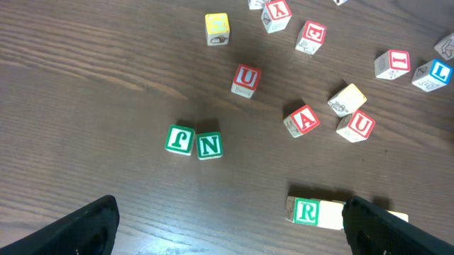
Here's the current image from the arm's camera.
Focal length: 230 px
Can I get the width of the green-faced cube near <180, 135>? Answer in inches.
roughly 1.2 inches
